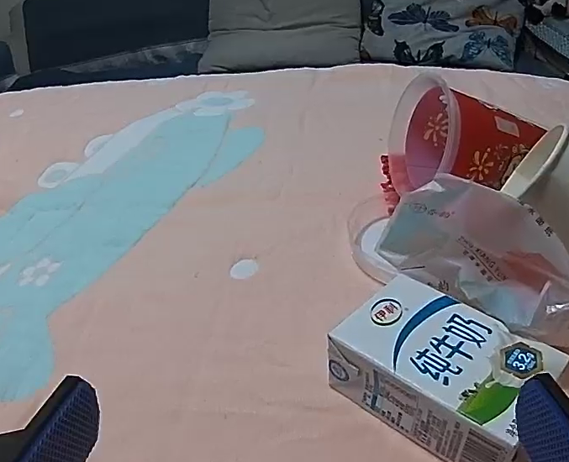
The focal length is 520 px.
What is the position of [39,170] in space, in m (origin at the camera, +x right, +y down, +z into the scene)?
(-0.275, -0.068, 0.533)

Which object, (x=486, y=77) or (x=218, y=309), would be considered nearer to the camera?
(x=218, y=309)

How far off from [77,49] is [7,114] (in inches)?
60.52

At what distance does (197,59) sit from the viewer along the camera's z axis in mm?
1945

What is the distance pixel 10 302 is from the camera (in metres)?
0.348

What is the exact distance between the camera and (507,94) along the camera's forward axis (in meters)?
0.625

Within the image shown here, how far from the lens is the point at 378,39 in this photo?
1815 mm

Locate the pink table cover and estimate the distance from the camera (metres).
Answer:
[179,319], 0.327 metres

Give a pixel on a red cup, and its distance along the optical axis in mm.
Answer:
[465, 134], 320 mm

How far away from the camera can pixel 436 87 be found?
339 millimetres

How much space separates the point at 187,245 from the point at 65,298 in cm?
10.2

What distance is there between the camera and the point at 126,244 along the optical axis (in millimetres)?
404

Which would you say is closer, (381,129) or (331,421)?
(331,421)

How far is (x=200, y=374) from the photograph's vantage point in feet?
0.943

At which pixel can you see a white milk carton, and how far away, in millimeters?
(431, 378), 221 millimeters

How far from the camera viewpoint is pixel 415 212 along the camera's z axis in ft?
0.904

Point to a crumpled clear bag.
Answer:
(482,260)

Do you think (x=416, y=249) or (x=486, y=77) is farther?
(x=486, y=77)

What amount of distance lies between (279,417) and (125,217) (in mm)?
249

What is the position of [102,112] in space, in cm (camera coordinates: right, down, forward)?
(-24.7, -16.0, 65.8)

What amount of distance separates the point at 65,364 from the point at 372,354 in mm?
191
